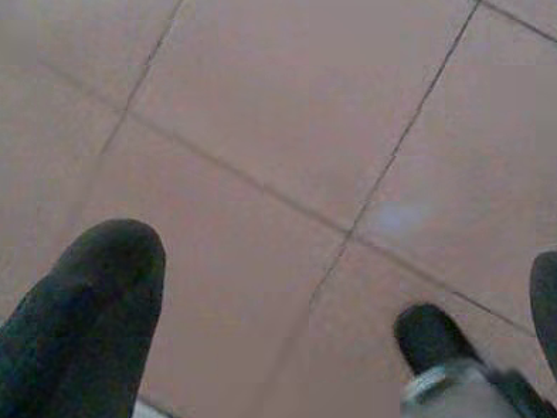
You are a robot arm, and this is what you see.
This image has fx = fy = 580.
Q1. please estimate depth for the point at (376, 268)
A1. 63.7cm

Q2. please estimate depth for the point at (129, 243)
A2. 9.1cm

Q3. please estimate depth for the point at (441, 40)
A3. 61.6cm

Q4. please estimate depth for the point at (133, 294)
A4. 8.4cm

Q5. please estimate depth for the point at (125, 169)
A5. 67.3cm

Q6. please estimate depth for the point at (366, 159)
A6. 63.2cm

